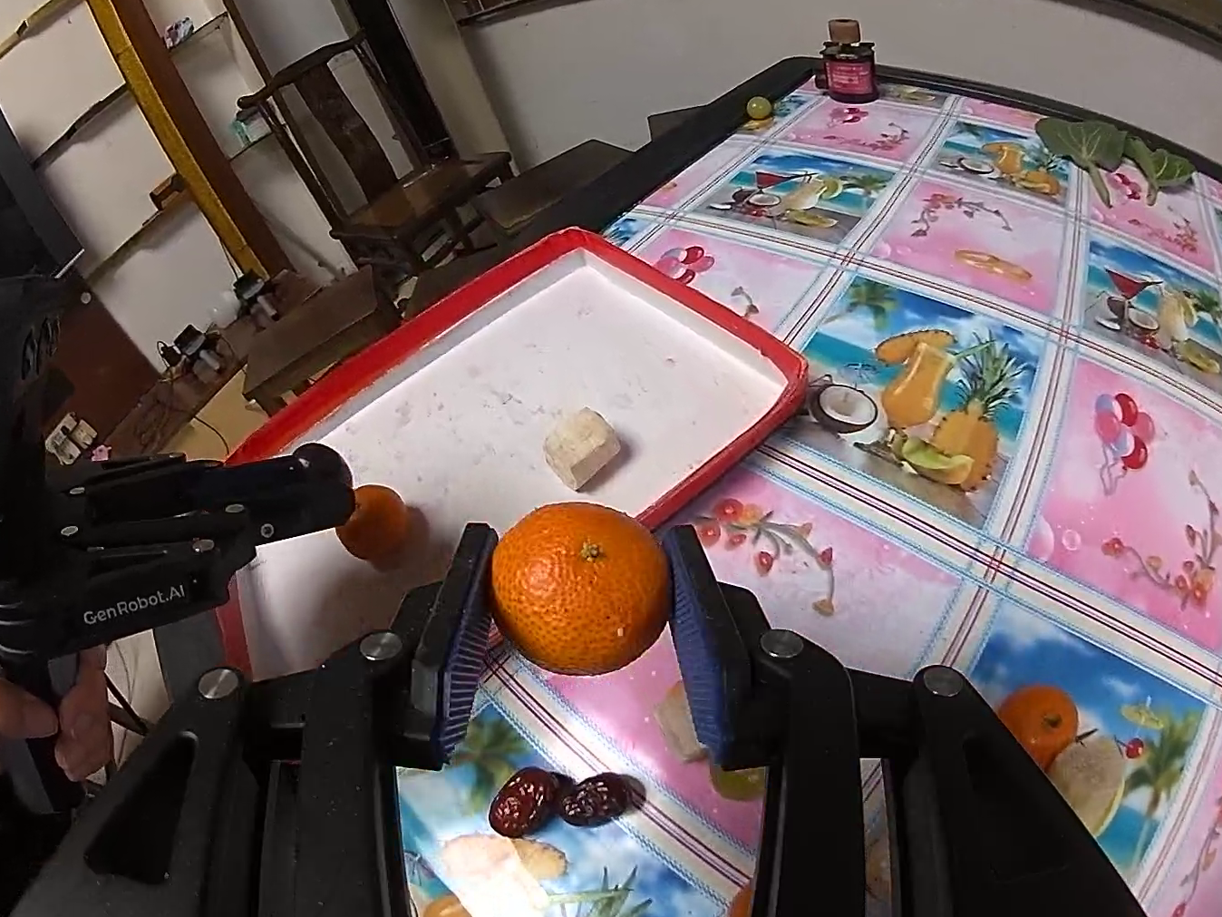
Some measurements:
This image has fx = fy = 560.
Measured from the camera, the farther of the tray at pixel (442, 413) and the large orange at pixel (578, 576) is the tray.
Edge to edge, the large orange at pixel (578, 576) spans 3.5 centimeters.
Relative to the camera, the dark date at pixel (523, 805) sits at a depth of 15.3 centimeters.
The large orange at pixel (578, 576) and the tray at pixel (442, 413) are 23.4 centimeters apart.
